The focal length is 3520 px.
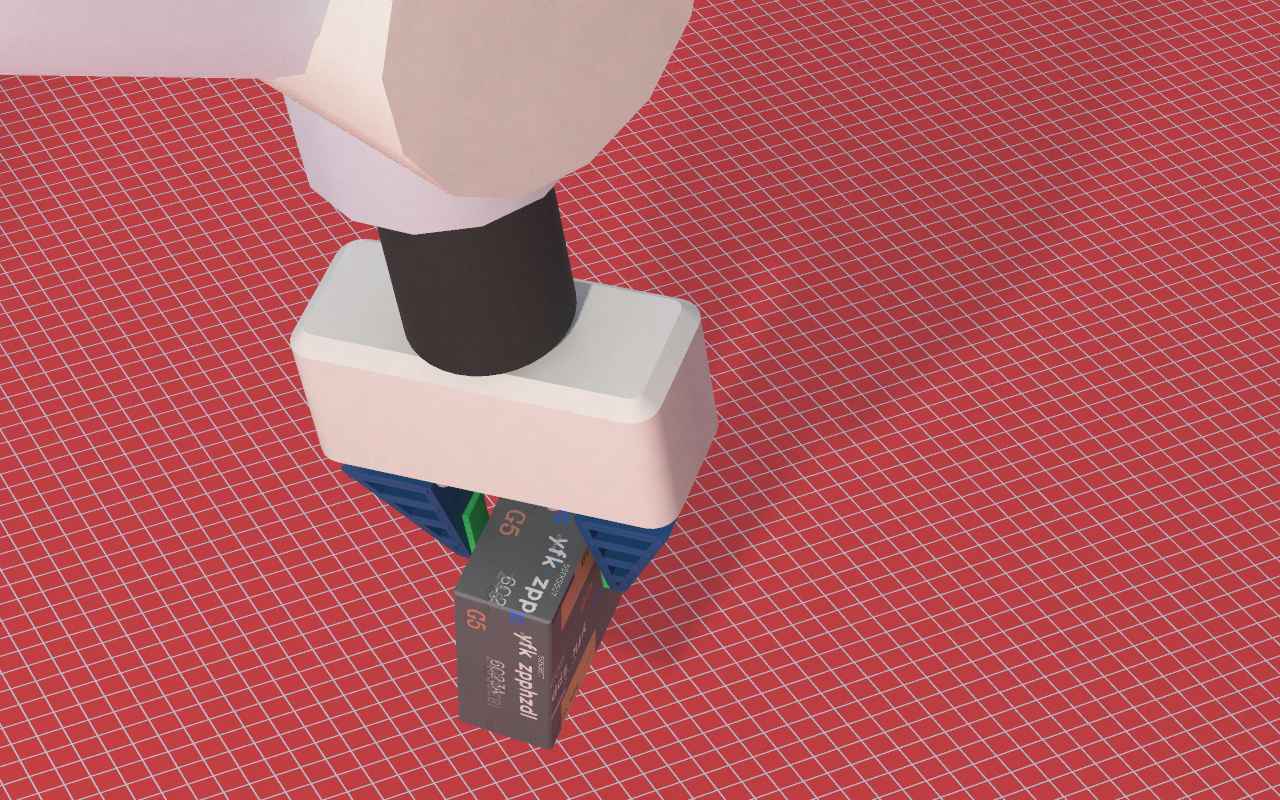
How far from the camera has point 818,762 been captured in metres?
1.148

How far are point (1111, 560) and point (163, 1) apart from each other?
55.3cm

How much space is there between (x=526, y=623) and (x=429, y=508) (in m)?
0.047

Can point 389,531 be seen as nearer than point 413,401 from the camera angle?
No

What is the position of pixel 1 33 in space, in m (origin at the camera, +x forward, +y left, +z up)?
(0.753, 0.137, 0.078)

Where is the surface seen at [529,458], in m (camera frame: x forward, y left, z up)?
(0.970, 0.030, -0.016)

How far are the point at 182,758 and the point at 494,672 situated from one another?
6.42 inches

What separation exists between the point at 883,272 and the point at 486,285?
18.86 inches

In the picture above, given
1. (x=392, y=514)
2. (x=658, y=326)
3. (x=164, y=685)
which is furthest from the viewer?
(x=392, y=514)

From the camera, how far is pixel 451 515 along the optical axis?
40.50 inches

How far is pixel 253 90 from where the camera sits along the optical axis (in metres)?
1.494

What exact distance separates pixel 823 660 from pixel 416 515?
0.683 feet

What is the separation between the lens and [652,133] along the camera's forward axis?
4.810 ft

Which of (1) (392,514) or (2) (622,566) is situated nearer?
(2) (622,566)

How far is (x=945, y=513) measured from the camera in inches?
49.45

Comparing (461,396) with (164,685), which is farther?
(164,685)

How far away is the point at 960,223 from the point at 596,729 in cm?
33.9

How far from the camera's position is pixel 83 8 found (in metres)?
0.761

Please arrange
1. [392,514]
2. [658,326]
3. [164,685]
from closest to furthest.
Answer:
[658,326] < [164,685] < [392,514]

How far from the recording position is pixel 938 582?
1224mm

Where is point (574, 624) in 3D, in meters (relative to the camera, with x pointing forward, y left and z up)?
(1.033, 0.019, -0.066)

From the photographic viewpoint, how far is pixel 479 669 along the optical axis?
40.67 inches

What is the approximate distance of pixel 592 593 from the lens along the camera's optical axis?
1.045 m
